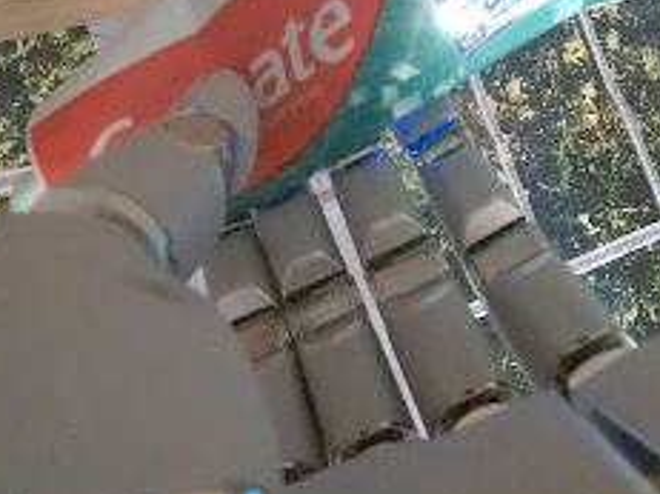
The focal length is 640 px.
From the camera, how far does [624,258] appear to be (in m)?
0.532

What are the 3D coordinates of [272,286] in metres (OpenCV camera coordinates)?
(-0.012, 0.008, 0.139)

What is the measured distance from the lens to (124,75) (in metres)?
0.141

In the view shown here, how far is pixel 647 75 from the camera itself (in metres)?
0.571

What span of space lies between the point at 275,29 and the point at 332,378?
63mm

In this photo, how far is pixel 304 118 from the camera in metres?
0.135

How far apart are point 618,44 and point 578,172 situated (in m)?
0.124

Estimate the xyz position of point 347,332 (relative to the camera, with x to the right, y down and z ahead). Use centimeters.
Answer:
(0.4, 1.6, 12.7)

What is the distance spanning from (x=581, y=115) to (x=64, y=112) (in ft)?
1.624

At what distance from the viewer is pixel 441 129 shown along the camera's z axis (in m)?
0.147

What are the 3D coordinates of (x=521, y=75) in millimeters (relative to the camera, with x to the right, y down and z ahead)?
(163, -132, 543)

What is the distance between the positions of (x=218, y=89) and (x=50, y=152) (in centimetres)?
4.7

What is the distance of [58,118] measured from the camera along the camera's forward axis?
145 mm

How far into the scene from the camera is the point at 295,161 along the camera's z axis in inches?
5.53

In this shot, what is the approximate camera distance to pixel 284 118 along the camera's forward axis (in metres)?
0.135

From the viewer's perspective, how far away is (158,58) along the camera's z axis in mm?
138
